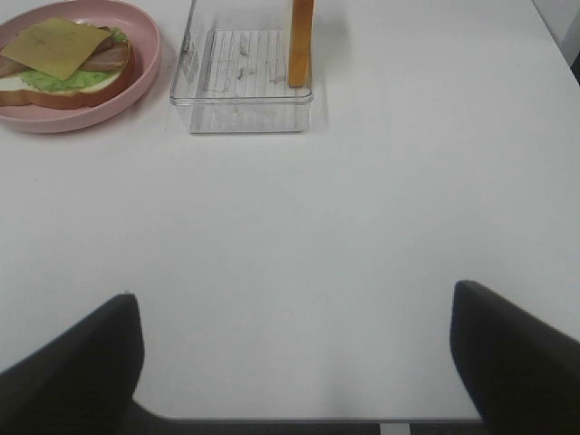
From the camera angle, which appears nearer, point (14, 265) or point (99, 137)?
point (14, 265)

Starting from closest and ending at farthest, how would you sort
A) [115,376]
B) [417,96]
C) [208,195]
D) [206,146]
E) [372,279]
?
[115,376], [372,279], [208,195], [206,146], [417,96]

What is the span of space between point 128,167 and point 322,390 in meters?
0.267

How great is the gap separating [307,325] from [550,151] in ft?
0.933

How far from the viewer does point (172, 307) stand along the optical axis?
34.8cm

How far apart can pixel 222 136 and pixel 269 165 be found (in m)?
0.062

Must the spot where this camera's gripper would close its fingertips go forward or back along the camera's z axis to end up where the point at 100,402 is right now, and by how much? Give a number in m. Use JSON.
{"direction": "back", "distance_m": 0.023}

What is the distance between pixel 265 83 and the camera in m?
0.496

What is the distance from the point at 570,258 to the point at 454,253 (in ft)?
0.294

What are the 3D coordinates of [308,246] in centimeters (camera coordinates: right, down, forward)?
(1.5, 3.7, 37.6)

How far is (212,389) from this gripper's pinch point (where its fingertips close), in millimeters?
223

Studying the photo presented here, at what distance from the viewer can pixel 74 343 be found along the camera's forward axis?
0.091m

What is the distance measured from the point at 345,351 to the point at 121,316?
0.246 m

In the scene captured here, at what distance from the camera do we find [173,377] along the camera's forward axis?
31.9 centimetres

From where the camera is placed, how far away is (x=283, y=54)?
52.5cm

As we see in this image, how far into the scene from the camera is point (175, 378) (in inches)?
12.54

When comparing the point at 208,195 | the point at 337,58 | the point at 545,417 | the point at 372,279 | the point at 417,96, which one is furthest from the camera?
the point at 337,58

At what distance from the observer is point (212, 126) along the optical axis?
446mm

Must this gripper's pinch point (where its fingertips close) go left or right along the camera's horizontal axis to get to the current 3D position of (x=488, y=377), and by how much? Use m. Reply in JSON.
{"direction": "right", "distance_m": 0.044}

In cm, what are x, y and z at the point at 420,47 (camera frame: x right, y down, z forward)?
(14.9, -17.7, 52.4)

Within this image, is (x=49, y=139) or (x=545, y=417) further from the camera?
(x=49, y=139)

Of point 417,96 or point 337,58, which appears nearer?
point 417,96

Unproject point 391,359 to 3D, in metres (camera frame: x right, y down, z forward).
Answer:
(0.072, 0.111, 0.322)

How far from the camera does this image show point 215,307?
0.347m

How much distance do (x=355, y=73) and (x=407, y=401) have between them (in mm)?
338

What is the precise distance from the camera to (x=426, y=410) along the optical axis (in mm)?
303

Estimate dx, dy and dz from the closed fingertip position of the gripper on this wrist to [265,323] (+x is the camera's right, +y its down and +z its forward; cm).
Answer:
(-1.8, 6.0, 21.8)
